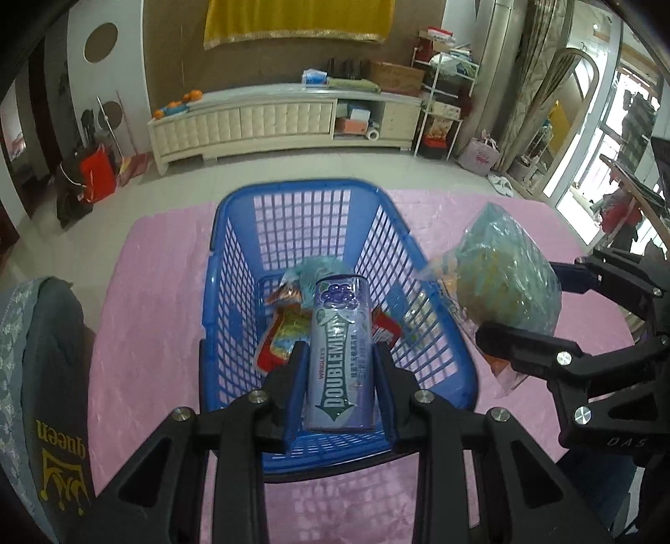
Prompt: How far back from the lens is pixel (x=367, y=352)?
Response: Maybe 4 in.

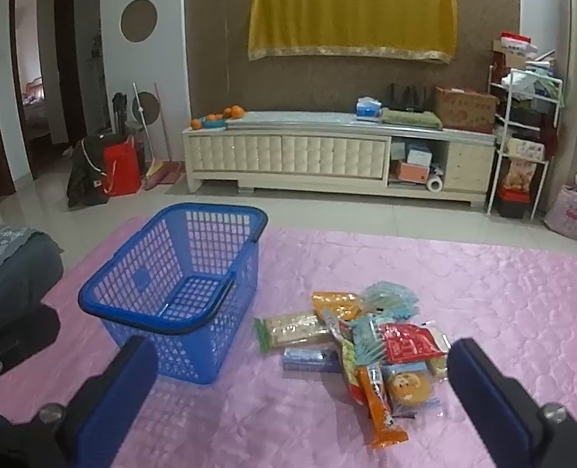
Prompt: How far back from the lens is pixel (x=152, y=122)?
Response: Maybe 85 in.

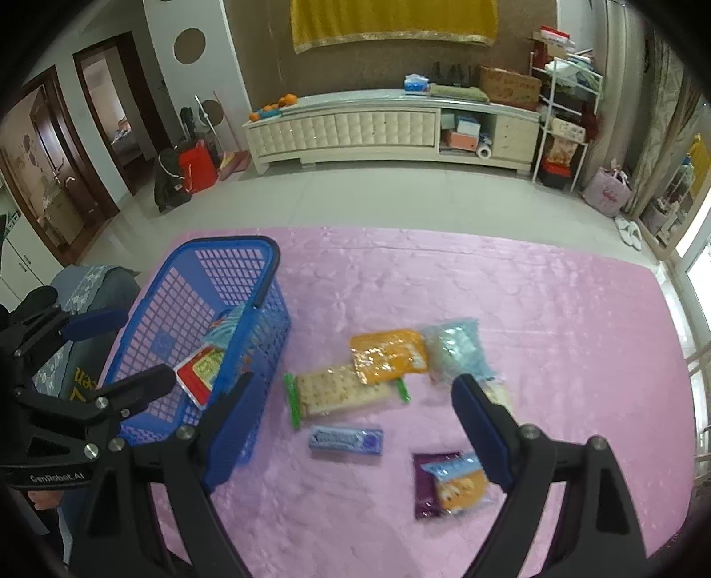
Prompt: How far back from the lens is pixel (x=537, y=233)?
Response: Maybe 41 in.

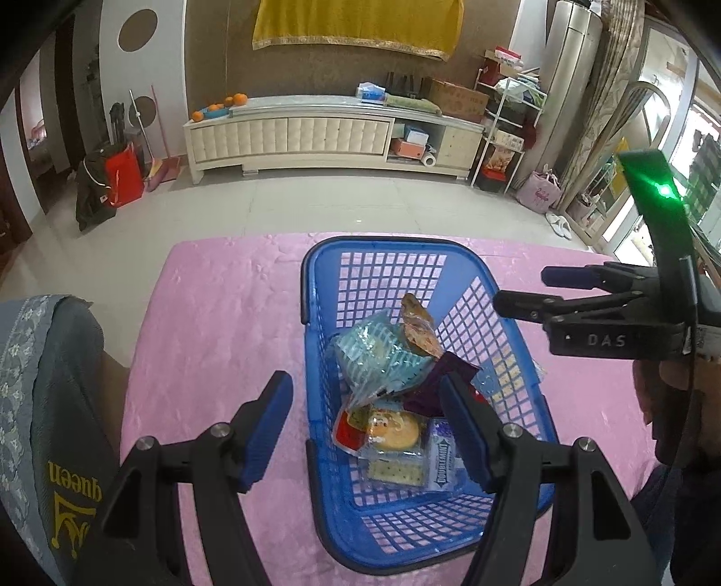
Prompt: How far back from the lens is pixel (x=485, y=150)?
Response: Maybe 56 in.

